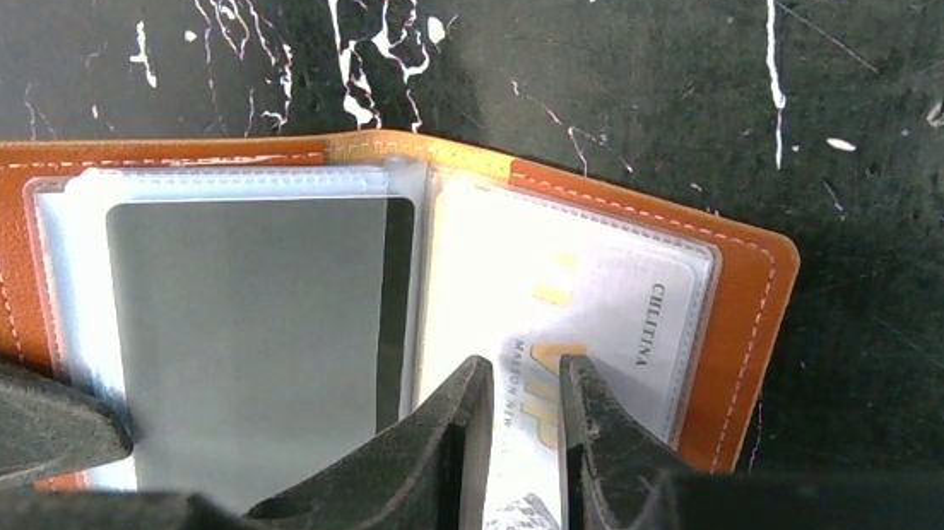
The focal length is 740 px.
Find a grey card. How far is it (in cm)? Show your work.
Position in the image: (259, 284)
Endpoints: (121, 358), (403, 351)
Apparent size = √((403 − 121)² + (358 − 351)²) = 282 px
Real size ≈ 5.5 cm
Distance = focal length × real size ÷ apparent size = 740 × 5.5 ÷ 282 = 14.4 cm
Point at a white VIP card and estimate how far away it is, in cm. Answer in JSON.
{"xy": [556, 281], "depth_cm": 14.8}
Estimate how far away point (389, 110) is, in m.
0.159
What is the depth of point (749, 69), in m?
0.122
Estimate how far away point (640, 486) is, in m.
0.080
